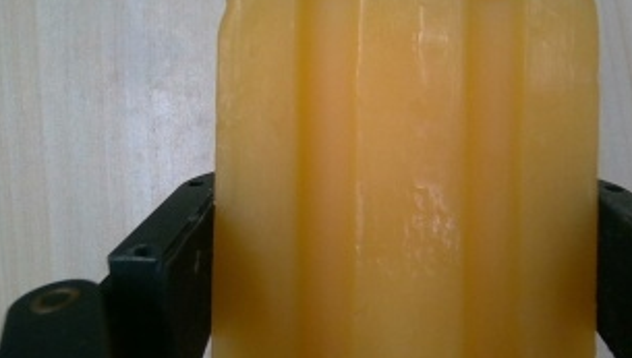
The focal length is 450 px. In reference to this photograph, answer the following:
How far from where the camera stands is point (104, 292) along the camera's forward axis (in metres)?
0.069

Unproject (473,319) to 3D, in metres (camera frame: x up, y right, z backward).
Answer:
(-0.024, 0.027, -0.075)

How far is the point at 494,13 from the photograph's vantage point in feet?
0.253

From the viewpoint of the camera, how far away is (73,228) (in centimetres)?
18.9

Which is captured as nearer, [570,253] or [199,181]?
[570,253]

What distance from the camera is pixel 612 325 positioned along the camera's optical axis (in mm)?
75

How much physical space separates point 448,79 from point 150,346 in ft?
0.212

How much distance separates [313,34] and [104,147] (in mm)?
140

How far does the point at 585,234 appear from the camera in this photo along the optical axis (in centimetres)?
7.4

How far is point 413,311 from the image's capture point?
0.075 m

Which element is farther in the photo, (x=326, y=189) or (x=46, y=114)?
(x=46, y=114)

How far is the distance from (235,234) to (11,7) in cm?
18.5

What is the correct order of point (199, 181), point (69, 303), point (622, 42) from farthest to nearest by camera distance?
point (622, 42) > point (199, 181) > point (69, 303)

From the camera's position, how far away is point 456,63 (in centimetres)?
7.6

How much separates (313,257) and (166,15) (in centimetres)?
15.5

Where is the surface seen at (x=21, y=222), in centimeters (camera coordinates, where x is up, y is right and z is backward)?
(-1.7, -11.7, -19.0)

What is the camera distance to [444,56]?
0.250 ft

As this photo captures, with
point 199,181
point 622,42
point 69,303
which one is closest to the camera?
point 69,303

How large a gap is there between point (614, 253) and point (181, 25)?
17.8 centimetres

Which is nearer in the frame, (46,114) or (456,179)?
(456,179)

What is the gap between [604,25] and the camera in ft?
0.582

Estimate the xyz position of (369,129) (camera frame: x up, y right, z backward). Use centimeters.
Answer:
(0.9, 0.9, -7.6)

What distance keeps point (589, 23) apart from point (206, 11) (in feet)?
0.515
